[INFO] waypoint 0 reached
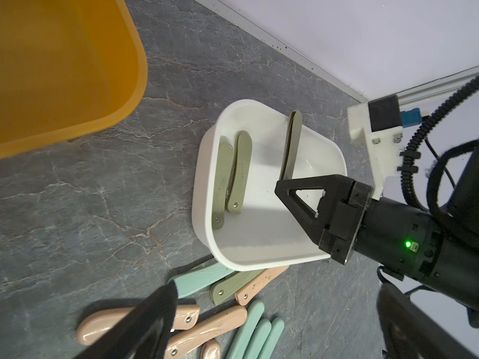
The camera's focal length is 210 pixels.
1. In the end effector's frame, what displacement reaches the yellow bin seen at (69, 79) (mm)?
165 millimetres left, 81 millimetres up, 124 millimetres forward
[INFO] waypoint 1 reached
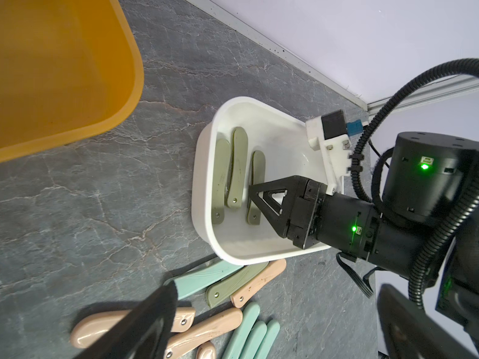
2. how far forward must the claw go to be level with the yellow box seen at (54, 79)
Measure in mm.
roughly 120 millimetres
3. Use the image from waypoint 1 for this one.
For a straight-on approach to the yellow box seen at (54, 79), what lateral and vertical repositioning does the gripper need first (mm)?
174 millimetres left, 81 millimetres up
